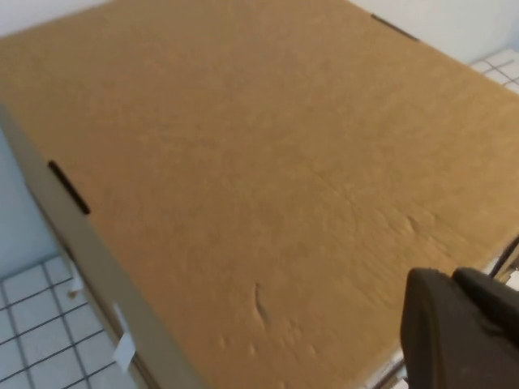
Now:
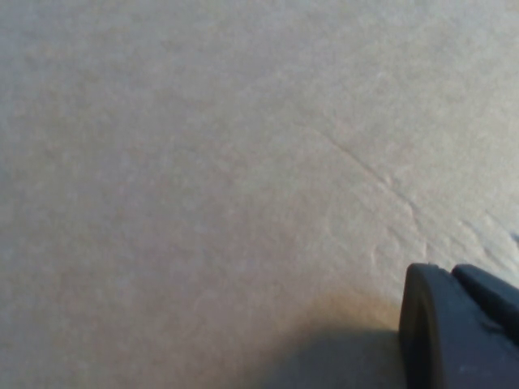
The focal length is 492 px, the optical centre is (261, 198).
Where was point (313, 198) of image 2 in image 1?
[312, 202]
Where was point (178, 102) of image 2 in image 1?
[248, 159]
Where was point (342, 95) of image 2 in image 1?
[336, 153]
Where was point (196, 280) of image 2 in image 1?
[250, 237]
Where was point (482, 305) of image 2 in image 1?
on the gripper
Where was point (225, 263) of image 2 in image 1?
[264, 230]
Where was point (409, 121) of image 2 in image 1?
[371, 165]
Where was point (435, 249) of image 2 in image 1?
[373, 226]
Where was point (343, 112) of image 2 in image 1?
[335, 161]
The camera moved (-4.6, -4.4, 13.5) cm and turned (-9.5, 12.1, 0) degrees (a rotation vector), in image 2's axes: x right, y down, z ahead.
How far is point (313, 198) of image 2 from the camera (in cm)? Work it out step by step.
Same point in image 1: (312, 202)
Lens distortion: small
Corrected for the turn = (312, 202) rotated by (9.5, -12.1, 0) degrees = (207, 119)
Parallax in x = 207 - 313 = -106 px
Pixels from centre = 207 - 261 = -54 px
Depth = (focal length * move right - pixels from centre * move ahead) / parallax = (492 * (-4.6) - (-54) * 13.5) / (-106) = (-2263.2 - (-729)) / (-106) = -1534.2 / (-106) = 14.5 cm
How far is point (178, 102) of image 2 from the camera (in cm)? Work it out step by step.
Same point in image 1: (248, 159)
Lens distortion: small
Corrected for the turn = (248, 159) rotated by (9.5, -12.1, 0) degrees = (140, 72)
Parallax in x = 140 - 178 = -38 px
Pixels from centre = 140 - 261 = -121 px
Depth = (focal length * move right - pixels from centre * move ahead) / parallax = (492 * (-4.6) - (-121) * 13.5) / (-38) = (-2263.2 - (-1633.5)) / (-38) = -629.7 / (-38) = 16.6 cm
